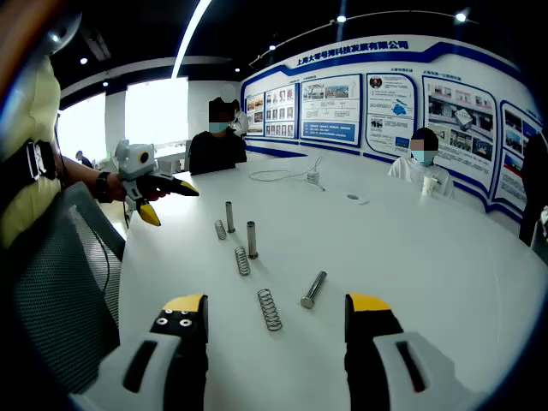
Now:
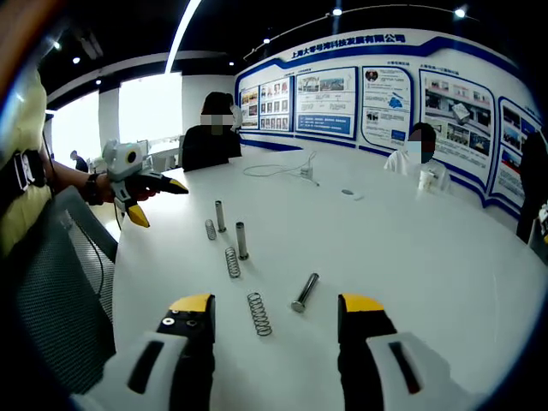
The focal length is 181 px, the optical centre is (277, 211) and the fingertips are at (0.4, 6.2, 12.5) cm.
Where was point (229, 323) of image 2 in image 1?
[239, 318]
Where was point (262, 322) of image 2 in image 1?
[272, 317]
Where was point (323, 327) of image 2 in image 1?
[330, 324]
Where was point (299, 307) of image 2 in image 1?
[308, 303]
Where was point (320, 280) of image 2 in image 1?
[327, 279]
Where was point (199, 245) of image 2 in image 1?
[209, 244]
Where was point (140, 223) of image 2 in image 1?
[151, 221]
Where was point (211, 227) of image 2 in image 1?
[221, 227]
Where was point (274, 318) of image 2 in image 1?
[283, 314]
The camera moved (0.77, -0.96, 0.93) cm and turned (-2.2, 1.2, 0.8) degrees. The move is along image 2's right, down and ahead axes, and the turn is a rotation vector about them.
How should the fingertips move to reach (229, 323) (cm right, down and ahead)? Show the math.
Match in image 1: (239, 318)
Lens distortion: too large to triangulate
Depth by eye ≈ 16.3 cm
Right of the camera ≈ -5.1 cm
Down from the camera ≈ 12.1 cm
From the fingertips = (right, down, depth) - fingertips = (-5.1, 12.1, 16.3) - (0.4, 6.2, 12.5) = (-5.5, 5.9, 3.8) cm
Between the fingers? no
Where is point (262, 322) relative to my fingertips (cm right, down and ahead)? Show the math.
Match in image 1: (272, 317)
Lens distortion: too large to triangulate
Depth by eye ≈ 16.7 cm
Right of the camera ≈ -1.6 cm
Down from the camera ≈ 11.9 cm
From the fingertips = (right, down, depth) - fingertips = (-1.6, 11.9, 16.7) - (0.4, 6.2, 12.5) = (-2.0, 5.7, 4.2) cm
Between the fingers? no
